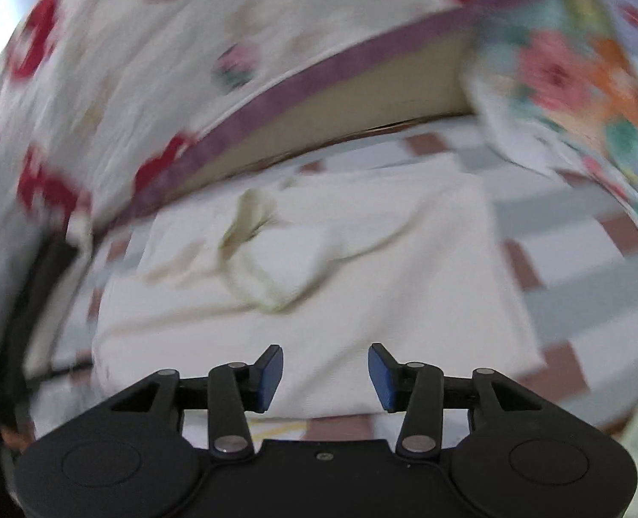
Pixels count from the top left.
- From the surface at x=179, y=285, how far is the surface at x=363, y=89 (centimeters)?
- Close to 41.1 centimeters.
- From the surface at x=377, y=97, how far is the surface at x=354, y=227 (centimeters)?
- Close to 25.1 centimeters.
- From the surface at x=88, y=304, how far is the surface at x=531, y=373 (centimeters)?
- Close to 67.9 centimeters.
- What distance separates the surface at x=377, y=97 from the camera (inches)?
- Roughly 18.2 inches from the viewpoint.
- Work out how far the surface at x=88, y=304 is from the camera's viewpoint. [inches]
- 18.9 inches from the camera.
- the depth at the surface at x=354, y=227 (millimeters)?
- Looks like 375 millimeters.
